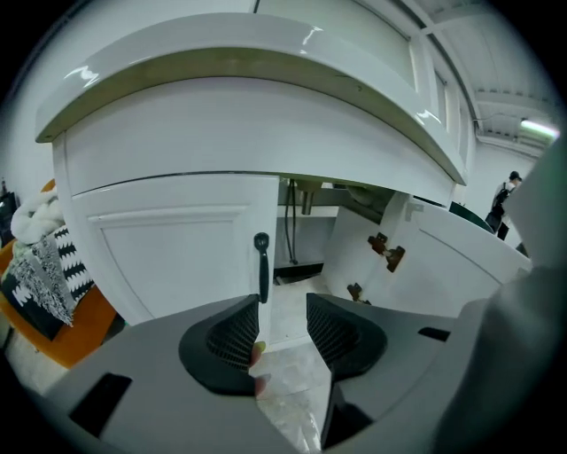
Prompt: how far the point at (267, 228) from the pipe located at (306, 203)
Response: 30.9 centimeters.

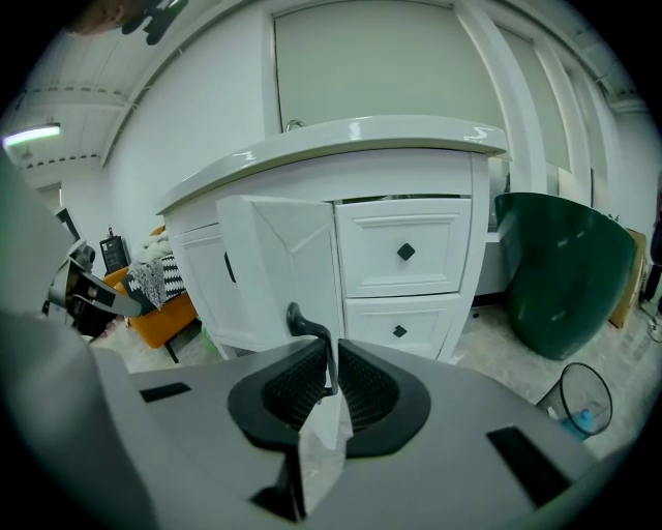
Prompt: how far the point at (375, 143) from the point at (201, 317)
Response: 83.9 centimeters.

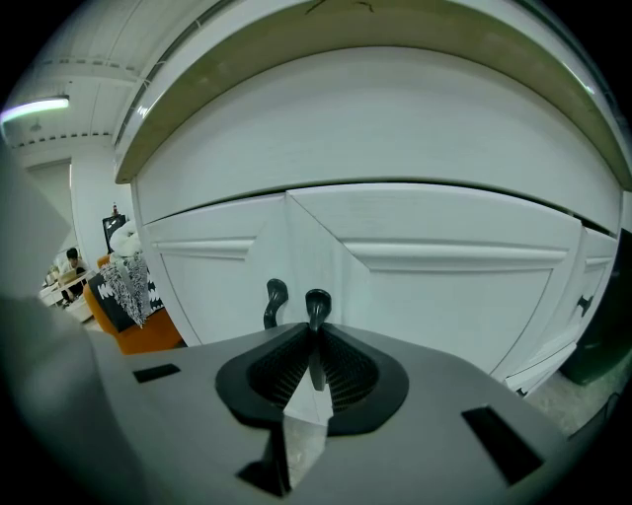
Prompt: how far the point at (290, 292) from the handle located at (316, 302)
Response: 2.2 centimeters.

